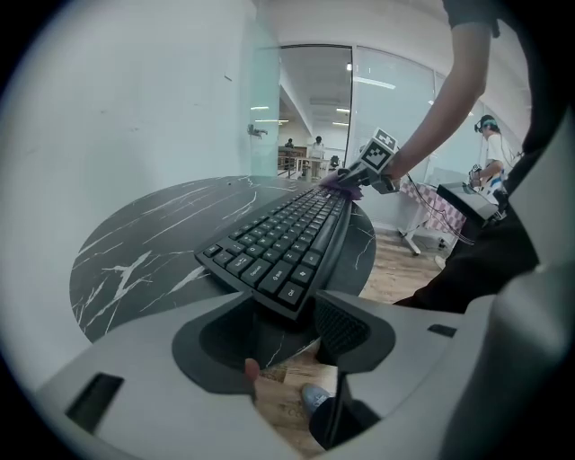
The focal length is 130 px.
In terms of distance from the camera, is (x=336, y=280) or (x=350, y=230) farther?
(x=350, y=230)

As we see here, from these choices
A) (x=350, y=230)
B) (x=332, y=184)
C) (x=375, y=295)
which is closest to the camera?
(x=350, y=230)

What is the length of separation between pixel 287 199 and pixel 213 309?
26.0 cm

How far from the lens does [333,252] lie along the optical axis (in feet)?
0.53

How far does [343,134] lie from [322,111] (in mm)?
998

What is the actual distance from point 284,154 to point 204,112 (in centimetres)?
353.8

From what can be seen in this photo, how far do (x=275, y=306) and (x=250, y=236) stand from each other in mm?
92

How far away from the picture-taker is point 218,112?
670 millimetres

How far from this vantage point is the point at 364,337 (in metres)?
0.06

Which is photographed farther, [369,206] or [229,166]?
[369,206]

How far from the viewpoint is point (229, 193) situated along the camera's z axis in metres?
0.41

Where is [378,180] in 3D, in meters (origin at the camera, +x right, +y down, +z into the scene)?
(0.234, -0.122, 0.293)

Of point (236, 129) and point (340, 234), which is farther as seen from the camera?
point (236, 129)

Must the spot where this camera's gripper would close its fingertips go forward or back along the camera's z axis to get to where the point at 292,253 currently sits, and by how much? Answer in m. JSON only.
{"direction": "forward", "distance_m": 0.035}

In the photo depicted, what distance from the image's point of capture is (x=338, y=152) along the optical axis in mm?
3866

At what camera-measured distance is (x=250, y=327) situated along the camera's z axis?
4.04 inches

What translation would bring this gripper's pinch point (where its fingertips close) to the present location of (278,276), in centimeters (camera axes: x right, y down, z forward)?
(-1.5, -1.0, 0.8)

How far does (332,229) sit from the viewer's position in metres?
0.20

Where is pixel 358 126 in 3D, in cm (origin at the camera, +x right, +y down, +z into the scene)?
(85.2, -121.1, 126.6)

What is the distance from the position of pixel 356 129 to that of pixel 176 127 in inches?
68.38

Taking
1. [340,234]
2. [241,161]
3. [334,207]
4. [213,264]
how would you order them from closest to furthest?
[213,264]
[340,234]
[334,207]
[241,161]

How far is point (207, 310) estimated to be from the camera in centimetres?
7.6

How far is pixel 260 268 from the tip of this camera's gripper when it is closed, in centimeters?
3.8

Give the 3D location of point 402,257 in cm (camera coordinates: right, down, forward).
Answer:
(128.3, 32.3, 121.2)

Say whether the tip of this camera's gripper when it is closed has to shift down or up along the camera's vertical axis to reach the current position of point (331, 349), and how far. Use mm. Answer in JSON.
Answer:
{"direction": "down", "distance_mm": 42}

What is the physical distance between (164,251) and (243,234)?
0.13m

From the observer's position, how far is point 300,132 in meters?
3.80
